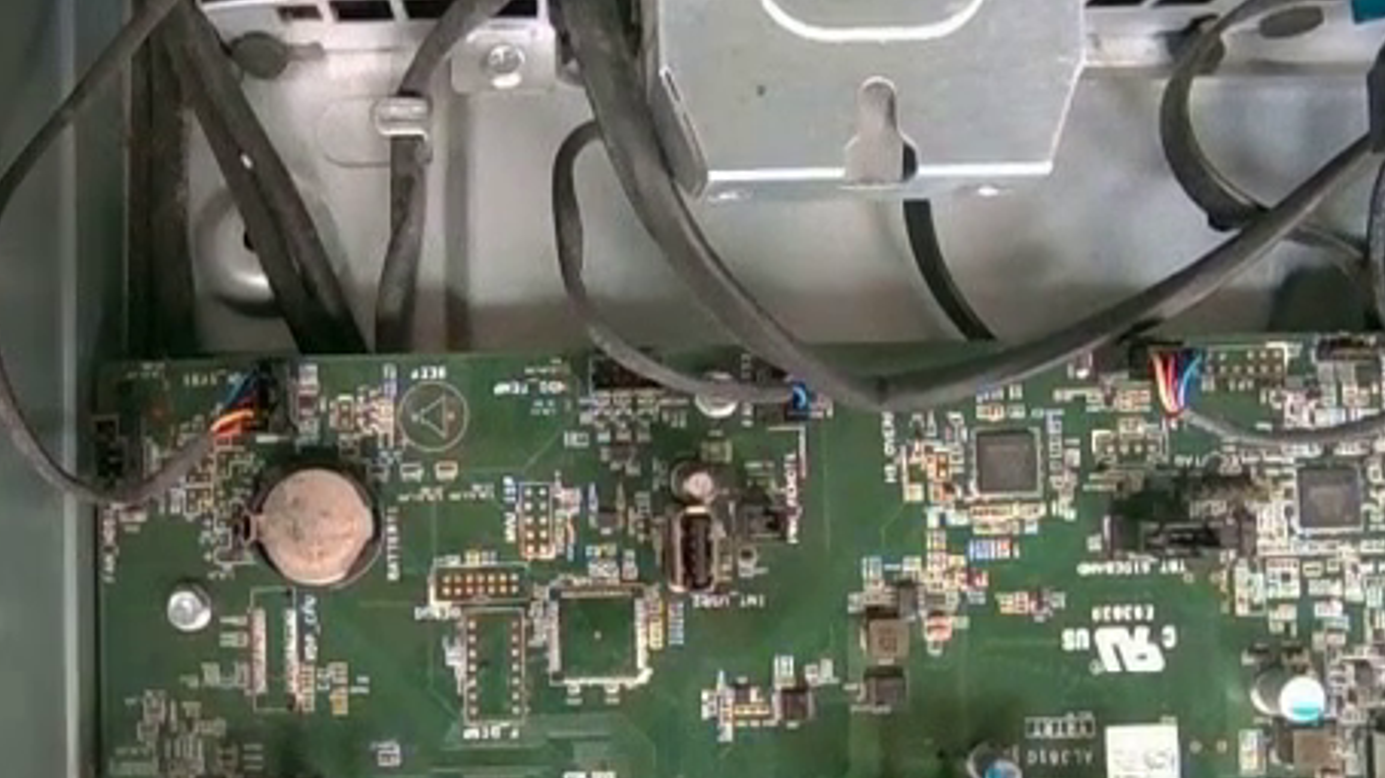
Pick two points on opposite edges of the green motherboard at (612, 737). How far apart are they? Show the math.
True span ≈ 22.6 cm
Endpoints: (103, 723), (1371, 758)
Span in pixels = sqrt((1371 - 103)^2 + (758 - 723)^2) = 1268 px
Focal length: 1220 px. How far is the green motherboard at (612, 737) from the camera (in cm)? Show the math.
Depth = focal length * true span / span in pixels = 1220 * 22.6 / 1268 = 21.7 cm
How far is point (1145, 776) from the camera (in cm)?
21.3
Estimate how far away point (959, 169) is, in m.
0.136
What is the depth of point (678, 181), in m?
0.148
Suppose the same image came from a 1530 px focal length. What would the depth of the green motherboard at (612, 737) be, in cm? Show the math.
Depth = focal length * true span / span in pixels = 1530 * 22.6 / 1268 = 27.3 cm
